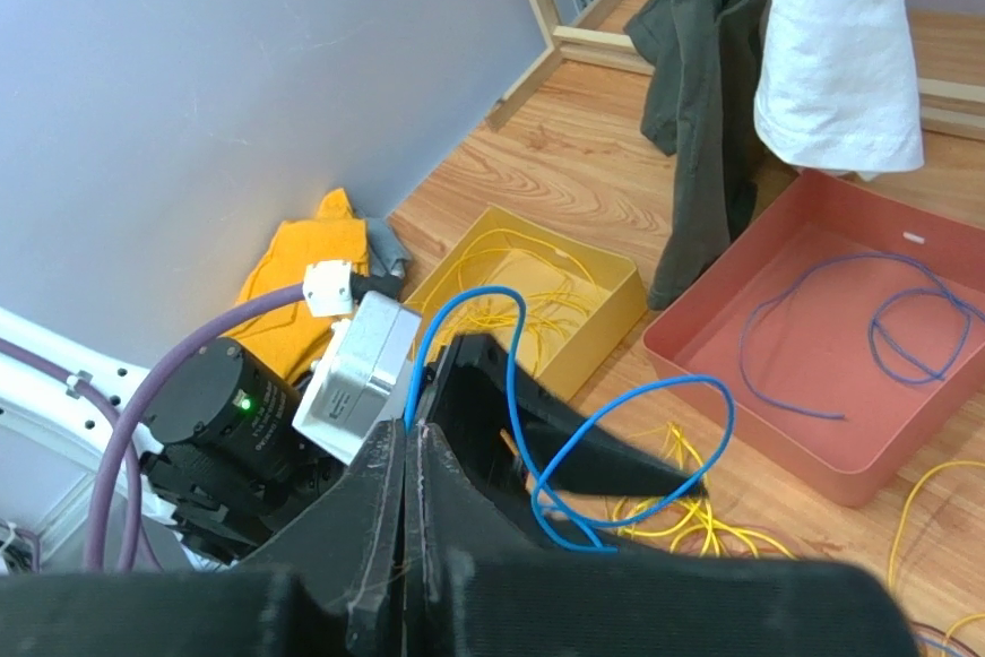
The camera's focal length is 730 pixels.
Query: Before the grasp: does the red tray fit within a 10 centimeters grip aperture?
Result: no
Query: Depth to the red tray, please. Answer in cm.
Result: 59.5 centimeters
